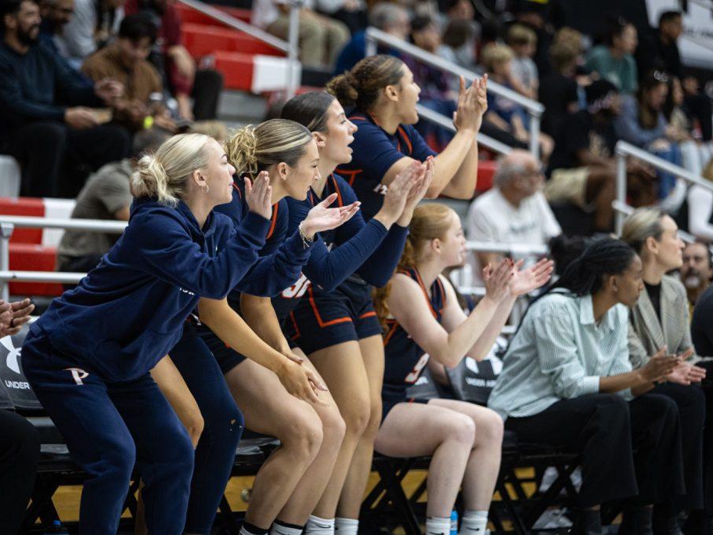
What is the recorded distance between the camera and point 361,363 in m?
7.79

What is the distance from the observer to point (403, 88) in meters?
8.30

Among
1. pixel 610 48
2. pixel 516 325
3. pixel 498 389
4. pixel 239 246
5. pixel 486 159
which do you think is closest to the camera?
pixel 239 246

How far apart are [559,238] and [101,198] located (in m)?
2.63

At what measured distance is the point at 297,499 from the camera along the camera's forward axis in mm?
7425

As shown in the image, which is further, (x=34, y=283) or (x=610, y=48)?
(x=610, y=48)

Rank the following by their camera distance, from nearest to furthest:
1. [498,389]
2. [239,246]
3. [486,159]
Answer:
[239,246] → [498,389] → [486,159]

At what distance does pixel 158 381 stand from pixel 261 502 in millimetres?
636

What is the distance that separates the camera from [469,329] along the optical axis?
8.48 metres

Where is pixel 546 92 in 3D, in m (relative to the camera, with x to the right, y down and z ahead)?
(1.56, -1.44, 18.89)

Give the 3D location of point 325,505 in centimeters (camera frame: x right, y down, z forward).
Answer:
(-10, 79, 766)

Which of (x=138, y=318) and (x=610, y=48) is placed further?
(x=610, y=48)

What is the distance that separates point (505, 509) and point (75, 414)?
13.7ft

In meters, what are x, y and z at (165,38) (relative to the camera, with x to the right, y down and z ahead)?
(-1.33, -1.59, 15.97)

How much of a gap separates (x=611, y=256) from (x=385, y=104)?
1623 millimetres

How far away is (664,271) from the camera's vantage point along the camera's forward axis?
1036 cm

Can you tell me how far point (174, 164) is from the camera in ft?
21.5

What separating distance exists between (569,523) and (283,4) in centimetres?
900

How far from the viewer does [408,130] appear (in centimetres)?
877

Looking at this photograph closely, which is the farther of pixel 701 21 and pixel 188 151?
pixel 701 21

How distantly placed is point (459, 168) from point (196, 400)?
2052mm

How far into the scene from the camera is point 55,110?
40.5 ft

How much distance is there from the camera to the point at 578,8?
2458 centimetres
